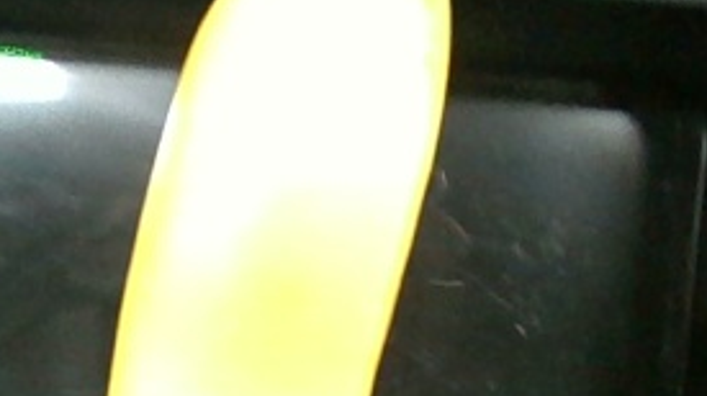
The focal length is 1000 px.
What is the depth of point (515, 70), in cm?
25.4
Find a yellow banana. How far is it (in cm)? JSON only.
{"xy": [271, 356], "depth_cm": 12.1}
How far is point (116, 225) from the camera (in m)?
0.269
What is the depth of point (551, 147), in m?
0.259
